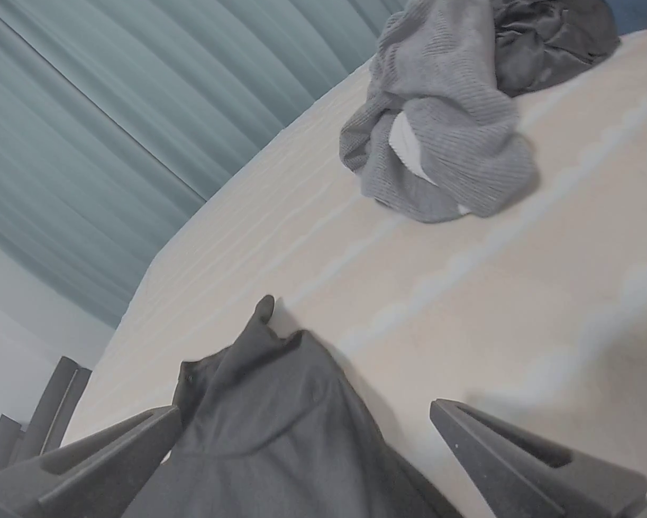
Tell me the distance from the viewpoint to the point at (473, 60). about 15.0 cm
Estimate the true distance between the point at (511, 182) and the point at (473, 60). about 8.8 cm
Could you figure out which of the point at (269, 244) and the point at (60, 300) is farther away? the point at (60, 300)
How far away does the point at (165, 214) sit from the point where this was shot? about 147.4 cm
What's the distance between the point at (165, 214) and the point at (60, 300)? about 141.9 cm
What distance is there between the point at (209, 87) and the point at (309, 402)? about 143.5 cm
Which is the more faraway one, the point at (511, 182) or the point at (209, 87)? the point at (209, 87)
